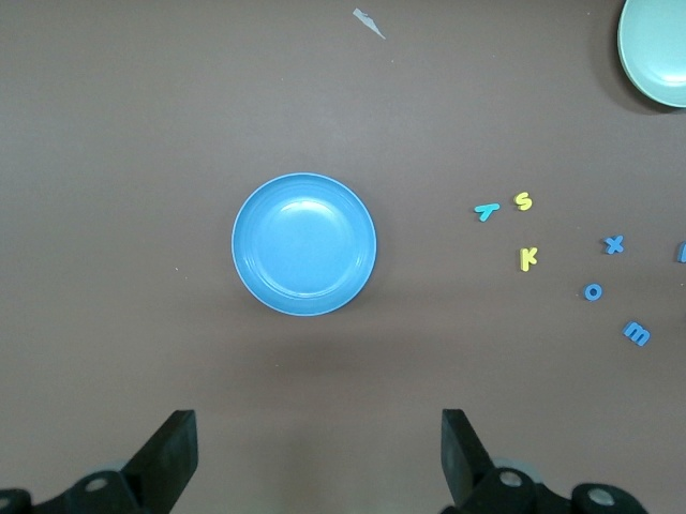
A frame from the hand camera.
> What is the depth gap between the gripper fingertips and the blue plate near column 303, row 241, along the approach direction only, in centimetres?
Estimated 42.6 cm.
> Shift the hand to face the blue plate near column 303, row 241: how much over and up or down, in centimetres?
Move 5.0 cm left and 5.4 cm up to align with the blue plate near column 303, row 241.
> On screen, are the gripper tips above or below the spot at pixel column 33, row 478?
In the image, the gripper tips are above the spot at pixel column 33, row 478.
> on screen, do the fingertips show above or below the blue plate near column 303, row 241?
In the 2D image, the fingertips are below the blue plate near column 303, row 241.
